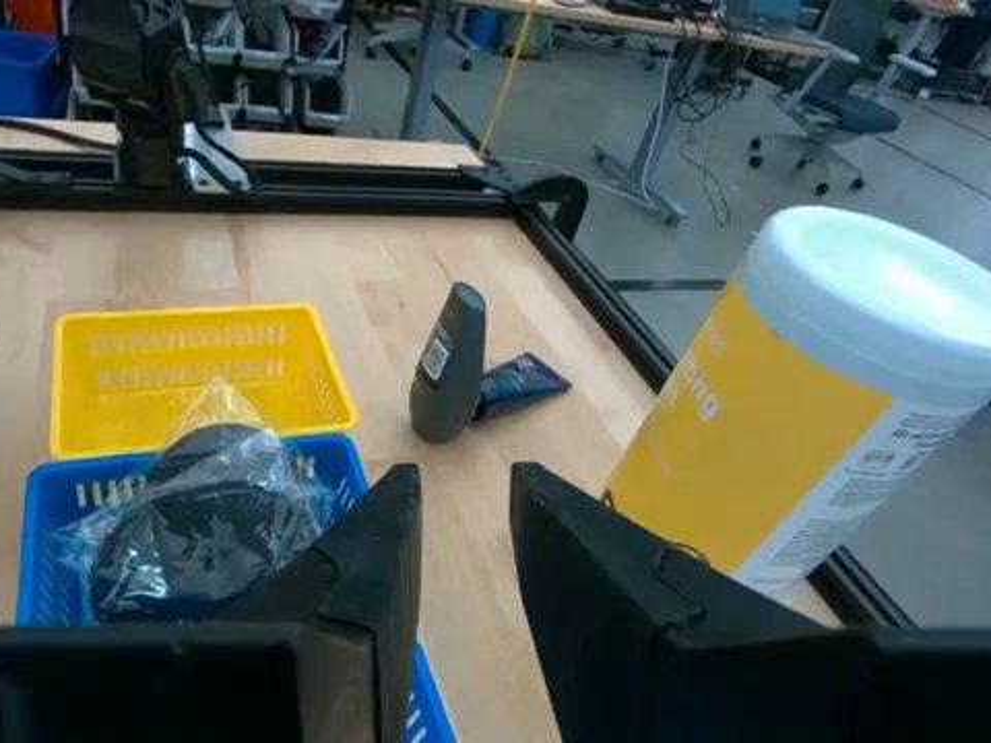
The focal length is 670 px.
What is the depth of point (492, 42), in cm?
460.0
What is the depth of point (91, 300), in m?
0.485
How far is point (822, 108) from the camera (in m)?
3.442
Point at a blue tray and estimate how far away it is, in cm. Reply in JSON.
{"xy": [73, 486], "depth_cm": 30.5}
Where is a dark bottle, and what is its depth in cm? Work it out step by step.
Position in the image: (449, 370)
Opposite edges: (421, 356), (481, 371)
Span in the image = sqrt((481 - 421)^2 + (371 - 356)^2) = 62 px
Actual span: about 3.8 cm
Distance = focal length * actual span / span in the image = 670 * 3.8 / 62 = 41.1 cm
